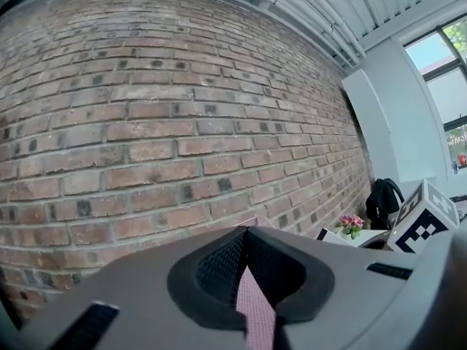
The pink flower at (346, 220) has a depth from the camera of 19.3 inches.
